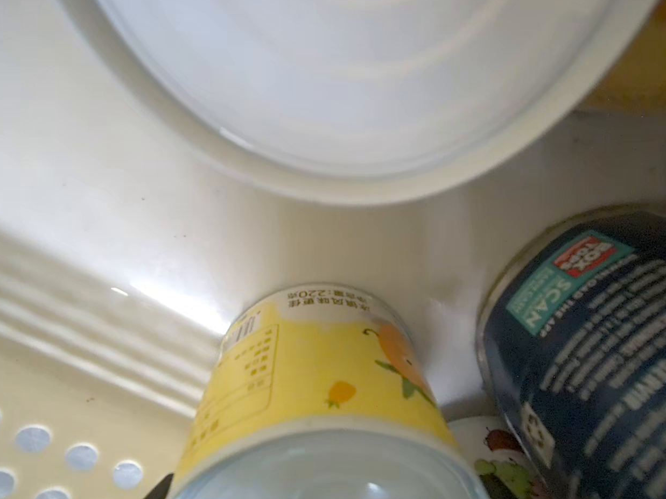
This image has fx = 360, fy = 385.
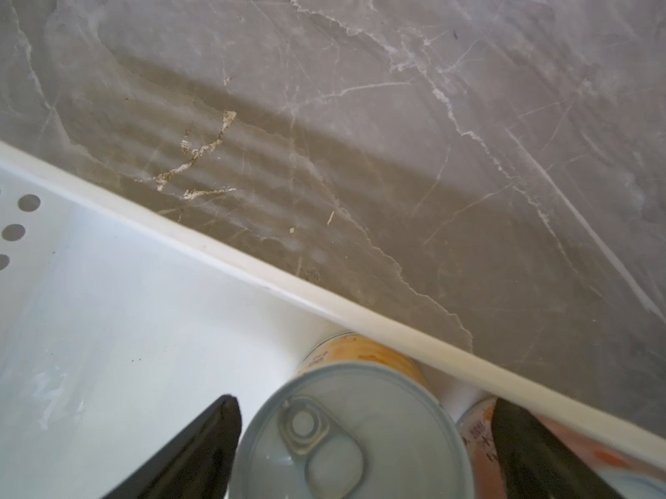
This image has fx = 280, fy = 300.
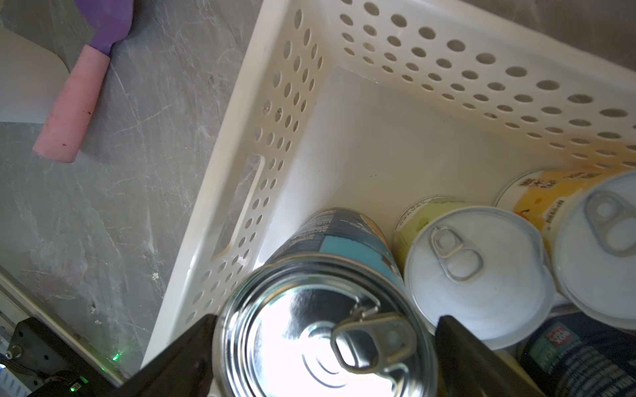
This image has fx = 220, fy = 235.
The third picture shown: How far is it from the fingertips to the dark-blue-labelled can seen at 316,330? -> 2.1 cm
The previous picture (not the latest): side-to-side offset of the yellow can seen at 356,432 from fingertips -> 0.2 cm left
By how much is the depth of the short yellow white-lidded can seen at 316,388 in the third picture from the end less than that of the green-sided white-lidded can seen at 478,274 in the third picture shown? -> 5.0 cm
